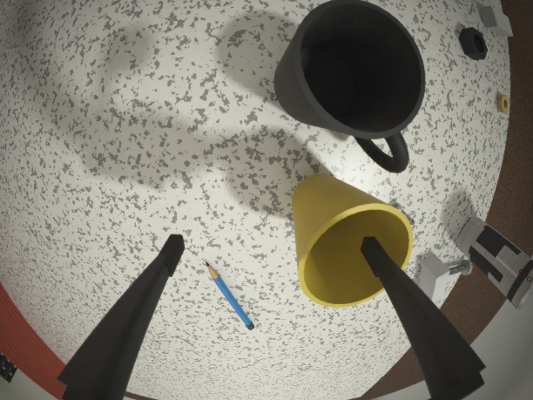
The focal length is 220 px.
My fingers reach the block at x=434, y=278 once I move 19.9 cm to the right, 8.4 cm down and 3.8 cm forward.
My fingers reach the mug at x=354, y=77 once I move 6.2 cm to the right, 10.4 cm up and 6.4 cm forward.
My fingers reach the cup at x=340, y=244 once I move 5.4 cm to the right, 2.3 cm down and 3.1 cm forward.
My fingers reach the bolt at x=463, y=267 once I move 28.9 cm to the right, 9.5 cm down and 5.5 cm forward.
My fingers reach the can at x=493, y=259 once I move 25.5 cm to the right, 3.6 cm down and 0.3 cm forward.
My fingers reach the pencil at x=230, y=297 once I move 4.0 cm to the left, 10.7 cm down and 5.2 cm forward.
